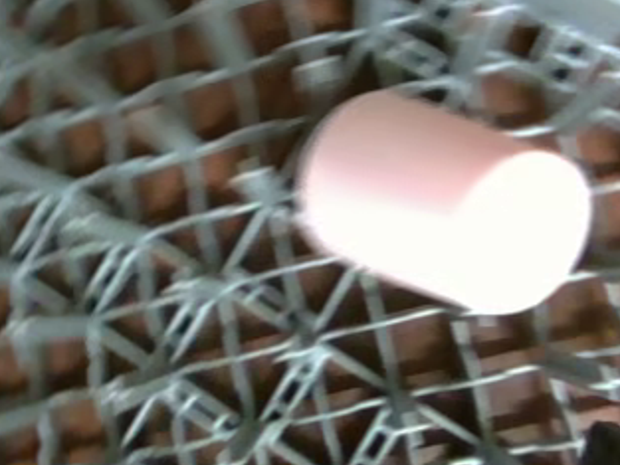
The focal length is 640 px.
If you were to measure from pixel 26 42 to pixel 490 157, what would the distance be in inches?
10.80

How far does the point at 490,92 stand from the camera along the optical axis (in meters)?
0.345

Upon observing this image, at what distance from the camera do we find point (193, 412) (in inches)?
12.84

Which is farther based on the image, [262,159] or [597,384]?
[262,159]

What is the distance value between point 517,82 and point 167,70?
186 millimetres

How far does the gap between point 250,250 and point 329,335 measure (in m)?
0.060

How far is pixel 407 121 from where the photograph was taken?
0.787ft

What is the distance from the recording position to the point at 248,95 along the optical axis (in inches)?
13.63

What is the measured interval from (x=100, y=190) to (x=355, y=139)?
6.59 inches

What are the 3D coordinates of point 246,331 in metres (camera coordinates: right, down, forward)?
(-0.033, 0.051, 0.331)

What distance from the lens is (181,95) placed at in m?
0.348

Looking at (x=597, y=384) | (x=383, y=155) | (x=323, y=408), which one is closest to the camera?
(x=383, y=155)

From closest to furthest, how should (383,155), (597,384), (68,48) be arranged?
1. (383,155)
2. (597,384)
3. (68,48)

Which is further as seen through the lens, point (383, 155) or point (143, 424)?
point (143, 424)

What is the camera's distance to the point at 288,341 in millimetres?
326

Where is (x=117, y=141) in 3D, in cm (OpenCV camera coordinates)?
(-10.6, -5.0, 34.7)

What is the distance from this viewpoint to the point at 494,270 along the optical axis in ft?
0.707

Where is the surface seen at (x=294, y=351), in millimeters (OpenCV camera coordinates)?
(-9, 60, 326)

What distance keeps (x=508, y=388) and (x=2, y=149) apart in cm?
29.9

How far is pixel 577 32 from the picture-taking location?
0.330 meters

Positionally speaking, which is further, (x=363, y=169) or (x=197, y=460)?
(x=197, y=460)

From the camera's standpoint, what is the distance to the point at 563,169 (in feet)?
0.708

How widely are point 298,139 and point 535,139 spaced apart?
121mm
